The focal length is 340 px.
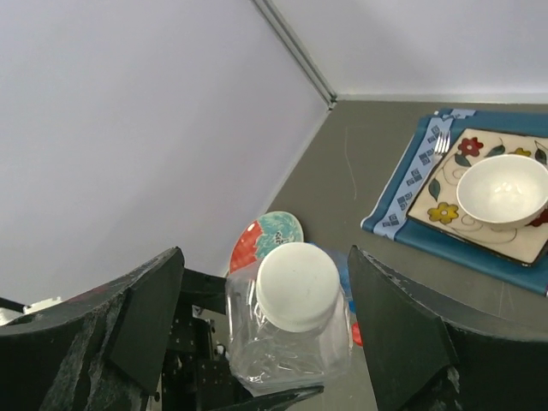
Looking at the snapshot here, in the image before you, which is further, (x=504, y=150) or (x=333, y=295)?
(x=504, y=150)

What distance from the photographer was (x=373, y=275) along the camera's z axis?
0.113 m

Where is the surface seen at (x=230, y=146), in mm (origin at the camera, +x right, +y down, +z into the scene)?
(-111, -158, 864)

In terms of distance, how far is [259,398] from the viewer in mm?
238

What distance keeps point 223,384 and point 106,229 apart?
1.874 ft

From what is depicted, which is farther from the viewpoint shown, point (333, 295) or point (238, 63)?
point (238, 63)

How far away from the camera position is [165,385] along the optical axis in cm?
23.8

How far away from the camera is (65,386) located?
0.207 ft

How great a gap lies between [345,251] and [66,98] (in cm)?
61.5

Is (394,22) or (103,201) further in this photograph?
(103,201)

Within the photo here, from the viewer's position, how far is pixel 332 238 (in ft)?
2.354

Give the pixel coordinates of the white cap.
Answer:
[299,285]

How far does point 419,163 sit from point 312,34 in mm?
423

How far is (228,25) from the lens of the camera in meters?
0.780

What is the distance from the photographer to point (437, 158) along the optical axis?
65.4 cm

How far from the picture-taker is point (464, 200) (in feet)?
1.661

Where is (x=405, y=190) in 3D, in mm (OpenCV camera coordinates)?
(261, -35, 665)

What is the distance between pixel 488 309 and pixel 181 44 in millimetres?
761
